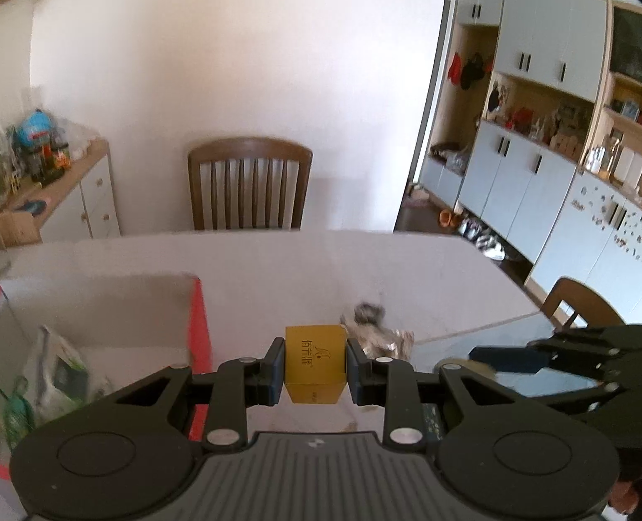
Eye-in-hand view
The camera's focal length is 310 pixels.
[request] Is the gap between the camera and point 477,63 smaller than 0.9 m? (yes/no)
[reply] No
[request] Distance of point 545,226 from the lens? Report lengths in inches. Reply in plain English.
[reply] The z-distance from the camera to point 545,226 is 67.7 in.
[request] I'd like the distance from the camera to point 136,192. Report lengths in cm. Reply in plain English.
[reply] Measured from the camera, point 136,192 is 102.7 cm away.
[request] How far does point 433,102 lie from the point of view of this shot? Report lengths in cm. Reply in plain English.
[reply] From the lens, point 433,102 is about 256.6 cm away.
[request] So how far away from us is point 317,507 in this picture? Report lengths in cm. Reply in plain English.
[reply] From the lens, point 317,507 is about 4.0 cm away.
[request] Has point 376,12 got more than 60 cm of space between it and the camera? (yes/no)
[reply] Yes
